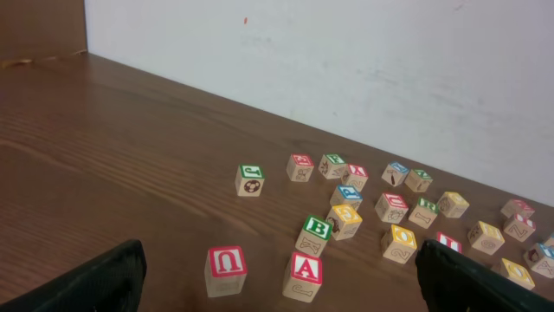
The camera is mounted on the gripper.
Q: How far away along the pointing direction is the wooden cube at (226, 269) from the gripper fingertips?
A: 10.3 centimetres from the fingertips.
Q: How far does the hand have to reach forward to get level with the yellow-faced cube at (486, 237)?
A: The yellow-faced cube at (486, 237): 23.6 centimetres.
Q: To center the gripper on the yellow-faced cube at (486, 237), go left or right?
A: I'm going with right.
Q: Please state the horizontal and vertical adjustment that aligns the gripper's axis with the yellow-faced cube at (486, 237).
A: It's 29.6 centimetres right and 20.7 centimetres down in the gripper's frame.
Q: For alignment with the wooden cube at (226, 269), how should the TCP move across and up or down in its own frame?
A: In the end effector's frame, pointing the fingers straight at the wooden cube at (226, 269) calls for a shift of 4.5 centimetres left and 12.2 centimetres down.
